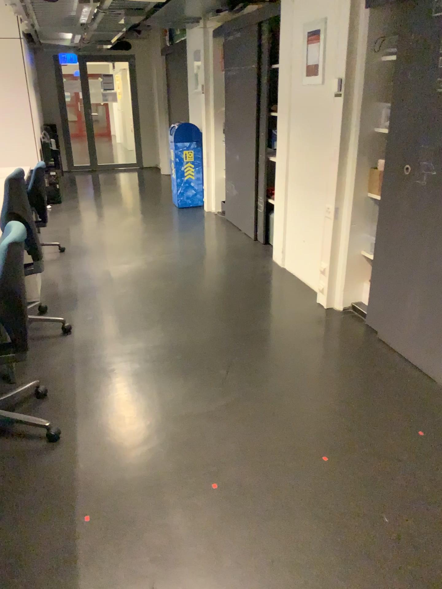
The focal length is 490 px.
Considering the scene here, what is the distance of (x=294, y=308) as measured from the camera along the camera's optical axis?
3.55m

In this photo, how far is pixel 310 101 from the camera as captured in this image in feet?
11.6

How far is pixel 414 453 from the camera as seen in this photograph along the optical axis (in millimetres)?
2109

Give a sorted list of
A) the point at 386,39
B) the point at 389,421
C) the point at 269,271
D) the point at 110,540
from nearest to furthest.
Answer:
the point at 110,540 → the point at 389,421 → the point at 386,39 → the point at 269,271

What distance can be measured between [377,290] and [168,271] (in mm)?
1878

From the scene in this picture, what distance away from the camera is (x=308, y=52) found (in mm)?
3451

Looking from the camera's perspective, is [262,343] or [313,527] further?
[262,343]

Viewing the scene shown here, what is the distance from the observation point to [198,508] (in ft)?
6.07

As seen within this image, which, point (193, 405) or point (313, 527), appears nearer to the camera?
point (313, 527)

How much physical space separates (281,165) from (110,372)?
2.28 m

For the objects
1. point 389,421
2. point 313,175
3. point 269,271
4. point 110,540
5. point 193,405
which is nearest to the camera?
point 110,540

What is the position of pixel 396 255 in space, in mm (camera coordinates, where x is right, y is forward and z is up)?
(1029, 2867, 191)

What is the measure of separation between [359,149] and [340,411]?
1.67m

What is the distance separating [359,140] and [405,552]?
232 cm

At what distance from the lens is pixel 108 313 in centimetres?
349

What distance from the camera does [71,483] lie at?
198 centimetres

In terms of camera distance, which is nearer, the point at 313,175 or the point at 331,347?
the point at 331,347

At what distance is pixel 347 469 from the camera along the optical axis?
204 cm

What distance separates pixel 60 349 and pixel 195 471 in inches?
53.4

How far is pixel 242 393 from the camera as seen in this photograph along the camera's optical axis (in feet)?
8.43

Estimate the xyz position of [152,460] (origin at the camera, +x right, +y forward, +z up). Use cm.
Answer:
(-29, 210, -74)

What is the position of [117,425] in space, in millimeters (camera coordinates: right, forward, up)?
(-487, 2326, -653)

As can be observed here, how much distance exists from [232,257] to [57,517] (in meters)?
3.10
